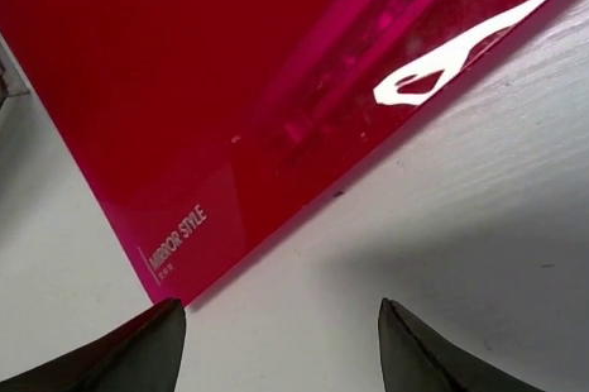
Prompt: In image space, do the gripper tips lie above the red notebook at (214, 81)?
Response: no

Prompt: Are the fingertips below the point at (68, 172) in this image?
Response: yes

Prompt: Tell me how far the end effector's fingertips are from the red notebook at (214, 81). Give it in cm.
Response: 9.6 centimetres

